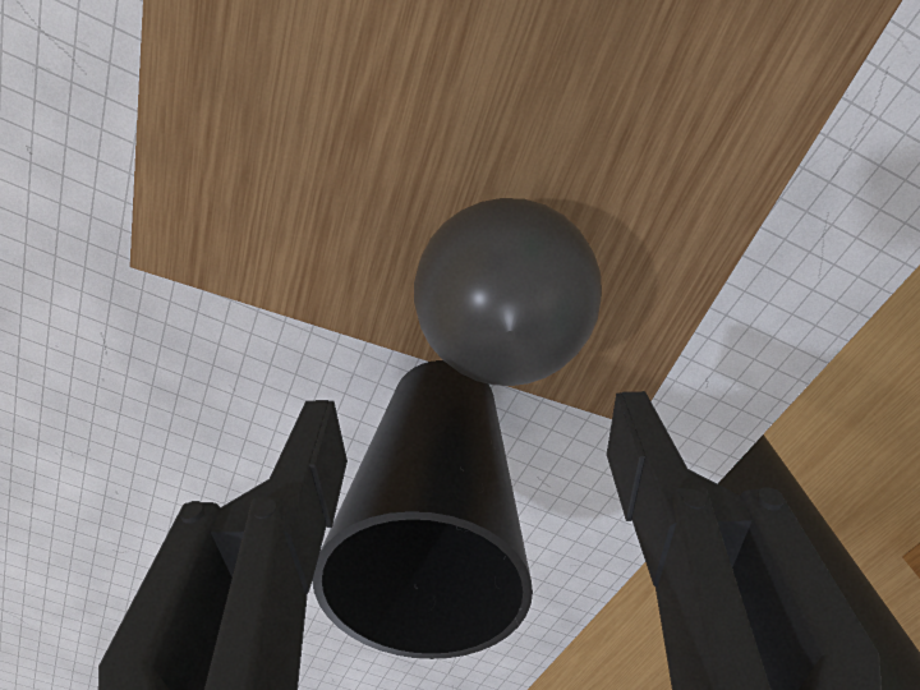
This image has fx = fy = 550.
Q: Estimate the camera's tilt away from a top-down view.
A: 29°
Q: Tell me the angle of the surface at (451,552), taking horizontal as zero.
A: 84°
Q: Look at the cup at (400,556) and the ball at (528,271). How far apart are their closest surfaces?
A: 1.5 centimetres
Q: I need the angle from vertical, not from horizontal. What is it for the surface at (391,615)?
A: 6°
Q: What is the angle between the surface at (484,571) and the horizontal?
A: 84°
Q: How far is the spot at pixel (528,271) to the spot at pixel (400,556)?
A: 12.4 centimetres
